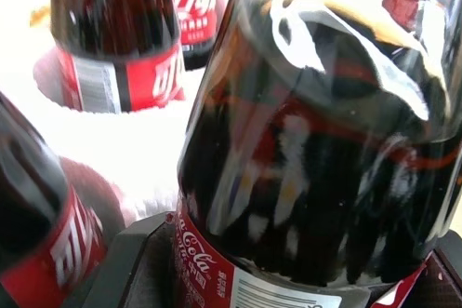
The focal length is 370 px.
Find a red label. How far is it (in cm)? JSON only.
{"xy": [42, 280], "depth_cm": 8.3}
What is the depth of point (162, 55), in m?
0.144
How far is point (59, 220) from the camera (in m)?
0.084
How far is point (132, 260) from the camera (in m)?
0.072
